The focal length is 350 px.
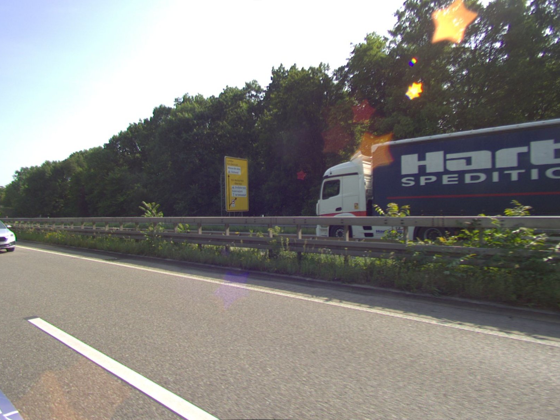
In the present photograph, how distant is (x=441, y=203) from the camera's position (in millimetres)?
12723

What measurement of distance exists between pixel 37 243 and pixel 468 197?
65.8ft

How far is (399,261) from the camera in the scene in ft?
22.3

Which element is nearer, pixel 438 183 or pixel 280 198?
pixel 438 183

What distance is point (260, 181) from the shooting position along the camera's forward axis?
50175mm

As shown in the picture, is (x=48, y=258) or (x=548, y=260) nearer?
(x=548, y=260)

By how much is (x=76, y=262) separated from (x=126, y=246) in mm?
1666

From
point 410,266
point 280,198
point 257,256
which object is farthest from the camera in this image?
point 280,198

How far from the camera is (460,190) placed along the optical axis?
12305mm

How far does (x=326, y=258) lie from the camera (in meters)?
7.81

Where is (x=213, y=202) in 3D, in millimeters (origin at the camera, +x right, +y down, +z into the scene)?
(-12073, -1374, 62338)

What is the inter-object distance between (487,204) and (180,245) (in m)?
10.1

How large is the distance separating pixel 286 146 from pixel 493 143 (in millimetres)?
37442

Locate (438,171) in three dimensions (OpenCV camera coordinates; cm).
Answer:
(558, -134, 1275)

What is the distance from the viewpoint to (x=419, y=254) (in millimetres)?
6585

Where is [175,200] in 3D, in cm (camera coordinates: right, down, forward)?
(-1967, -181, 6457)

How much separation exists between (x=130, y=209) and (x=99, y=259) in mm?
70992

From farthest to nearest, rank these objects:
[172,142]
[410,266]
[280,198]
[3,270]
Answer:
[172,142] → [280,198] → [3,270] → [410,266]

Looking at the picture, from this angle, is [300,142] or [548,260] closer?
[548,260]

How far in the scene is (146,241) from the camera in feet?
44.8

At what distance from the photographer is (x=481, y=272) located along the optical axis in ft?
20.4

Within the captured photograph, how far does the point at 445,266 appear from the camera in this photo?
22.0ft

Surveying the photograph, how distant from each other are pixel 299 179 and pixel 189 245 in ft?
108
